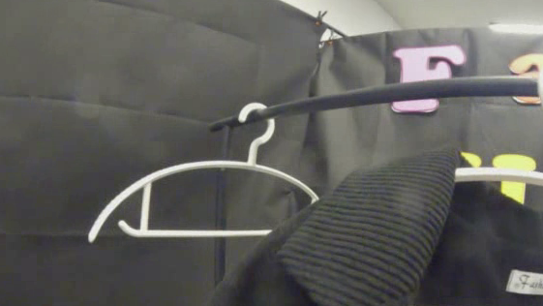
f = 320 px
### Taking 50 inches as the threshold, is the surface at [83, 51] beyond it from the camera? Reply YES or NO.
NO.

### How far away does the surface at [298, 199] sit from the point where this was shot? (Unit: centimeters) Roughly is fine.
Maybe 113 centimeters.

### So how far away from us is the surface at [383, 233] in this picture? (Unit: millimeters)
Roughly 107 millimeters.

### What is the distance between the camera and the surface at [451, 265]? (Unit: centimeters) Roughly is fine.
Roughly 16 centimeters from the viewpoint.

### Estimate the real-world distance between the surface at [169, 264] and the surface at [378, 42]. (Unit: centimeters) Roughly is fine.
Roughly 126 centimeters.

